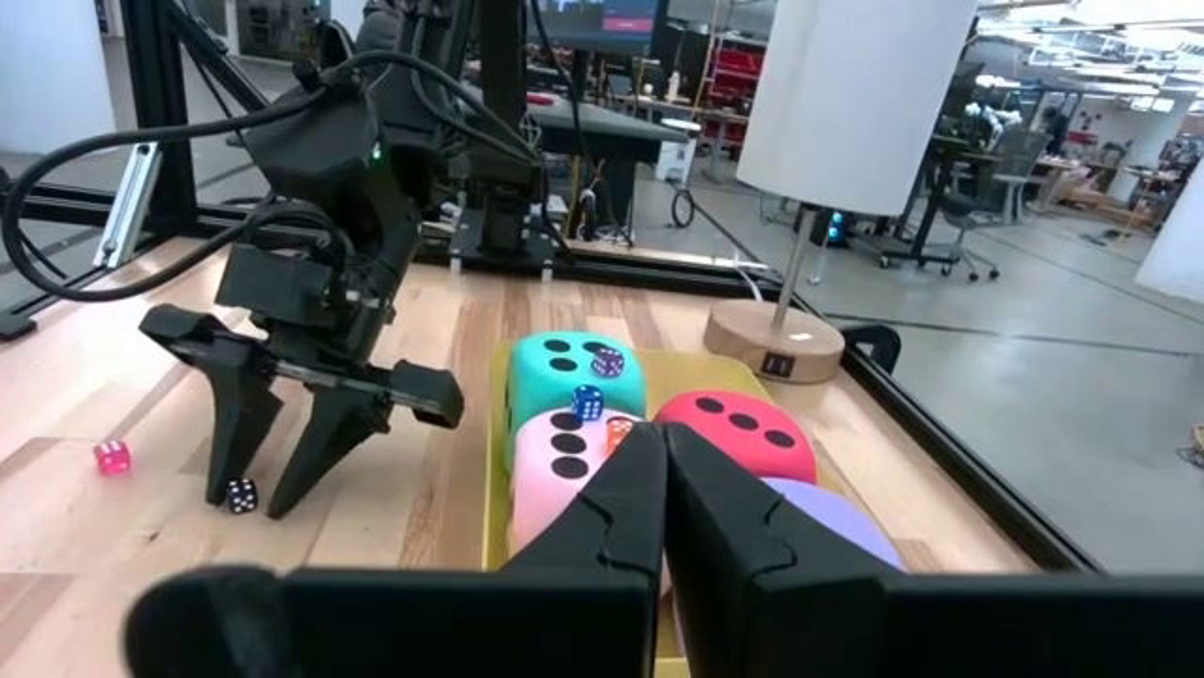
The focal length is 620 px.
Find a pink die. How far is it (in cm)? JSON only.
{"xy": [110, 452], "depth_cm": 33.6}
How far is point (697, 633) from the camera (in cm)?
8.0
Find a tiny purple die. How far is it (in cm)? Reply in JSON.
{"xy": [608, 358], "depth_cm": 37.1}
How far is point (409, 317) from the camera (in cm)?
58.5
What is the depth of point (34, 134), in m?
3.38
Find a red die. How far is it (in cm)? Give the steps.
Pixel: (745, 426)
Endpoints: (681, 395), (815, 467)
Apparent size = √((815 − 681)² + (467 − 395)²) = 152 px
Real size ≈ 8.3 cm
Depth = focal length × real size / apparent size = 620 × 8.3 / 152 = 33.9 cm
